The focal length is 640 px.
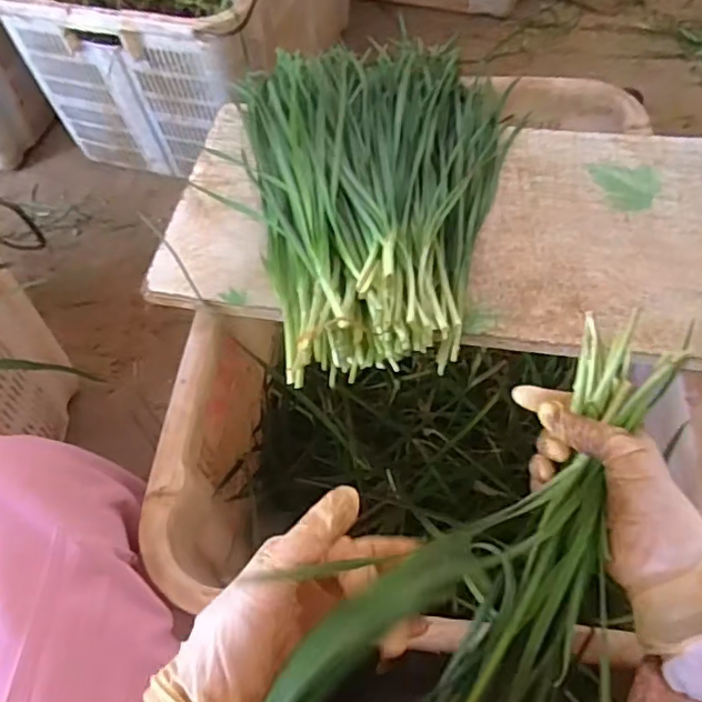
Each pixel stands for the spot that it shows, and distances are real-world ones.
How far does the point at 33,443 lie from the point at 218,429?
18.1 centimetres

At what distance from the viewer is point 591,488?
427 mm

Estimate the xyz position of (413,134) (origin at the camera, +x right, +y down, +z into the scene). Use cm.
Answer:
(6.8, -23.3, 69.2)

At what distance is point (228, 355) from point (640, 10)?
157.9 centimetres

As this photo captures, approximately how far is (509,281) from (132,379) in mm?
676

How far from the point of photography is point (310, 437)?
31.31 inches

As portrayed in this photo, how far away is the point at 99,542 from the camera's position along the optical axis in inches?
19.29

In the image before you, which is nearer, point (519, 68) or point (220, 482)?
point (220, 482)

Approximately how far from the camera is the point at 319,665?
33.4 centimetres

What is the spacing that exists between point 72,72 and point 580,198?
3.047 ft

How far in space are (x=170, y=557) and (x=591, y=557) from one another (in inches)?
12.80

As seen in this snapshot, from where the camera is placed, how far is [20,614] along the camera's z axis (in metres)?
0.44

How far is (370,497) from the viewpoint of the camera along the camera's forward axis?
2.520 feet

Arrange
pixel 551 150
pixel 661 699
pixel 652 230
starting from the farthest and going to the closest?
1. pixel 551 150
2. pixel 652 230
3. pixel 661 699

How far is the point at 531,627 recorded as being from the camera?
1.334 feet

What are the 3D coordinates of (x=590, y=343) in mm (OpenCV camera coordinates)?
(174, -5, 467)

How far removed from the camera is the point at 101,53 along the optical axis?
1.08 m

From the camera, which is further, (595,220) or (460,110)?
(460,110)

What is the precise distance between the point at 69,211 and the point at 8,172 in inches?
10.28

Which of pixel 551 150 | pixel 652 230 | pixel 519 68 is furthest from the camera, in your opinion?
pixel 519 68

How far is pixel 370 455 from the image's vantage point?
0.78 metres

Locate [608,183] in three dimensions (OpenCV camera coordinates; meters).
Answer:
(0.284, -0.185, 0.710)

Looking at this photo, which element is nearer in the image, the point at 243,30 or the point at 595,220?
the point at 595,220
